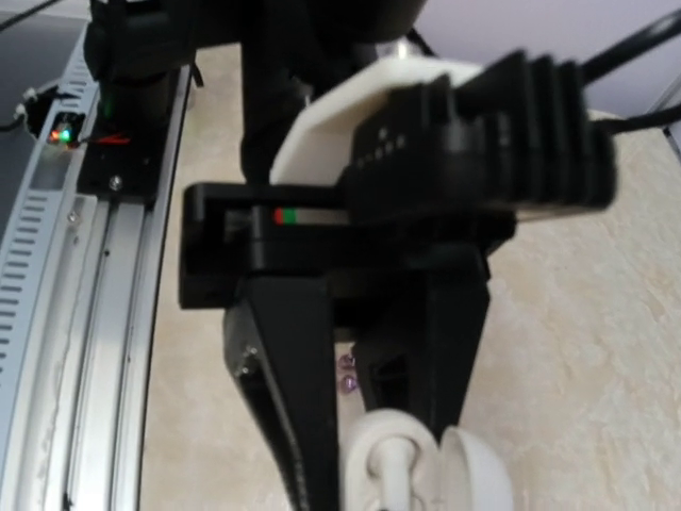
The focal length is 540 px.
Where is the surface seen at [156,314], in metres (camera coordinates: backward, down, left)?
(-0.398, 0.044, 0.135)

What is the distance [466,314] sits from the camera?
14.8 centimetres

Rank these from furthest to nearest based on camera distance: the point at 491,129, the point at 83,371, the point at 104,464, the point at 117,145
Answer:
the point at 117,145
the point at 83,371
the point at 104,464
the point at 491,129

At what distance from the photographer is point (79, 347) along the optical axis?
14.42 inches

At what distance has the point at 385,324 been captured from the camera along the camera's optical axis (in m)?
0.170

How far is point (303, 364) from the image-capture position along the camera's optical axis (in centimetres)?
13.1

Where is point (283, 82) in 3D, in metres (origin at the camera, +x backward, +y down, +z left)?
(-0.182, -0.060, 0.018)

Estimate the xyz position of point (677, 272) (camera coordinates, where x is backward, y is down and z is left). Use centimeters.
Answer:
(-59.3, 2.0, -41.5)

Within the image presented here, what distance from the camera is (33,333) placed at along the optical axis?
36.1 centimetres

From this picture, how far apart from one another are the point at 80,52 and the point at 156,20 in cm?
22.1

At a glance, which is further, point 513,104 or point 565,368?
point 565,368

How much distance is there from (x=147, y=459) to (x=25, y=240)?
201mm

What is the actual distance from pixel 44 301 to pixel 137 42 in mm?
205

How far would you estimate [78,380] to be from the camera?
1.159ft

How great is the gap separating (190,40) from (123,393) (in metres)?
0.249

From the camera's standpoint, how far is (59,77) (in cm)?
50.6

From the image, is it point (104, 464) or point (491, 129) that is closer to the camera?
point (491, 129)

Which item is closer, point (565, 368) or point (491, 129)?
point (491, 129)

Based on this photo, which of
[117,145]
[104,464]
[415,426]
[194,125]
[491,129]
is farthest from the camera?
[194,125]

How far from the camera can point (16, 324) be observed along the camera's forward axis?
1.182ft

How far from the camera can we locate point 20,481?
12.02 inches

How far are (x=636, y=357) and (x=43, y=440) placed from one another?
53.0 cm

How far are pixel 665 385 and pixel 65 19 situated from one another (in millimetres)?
763
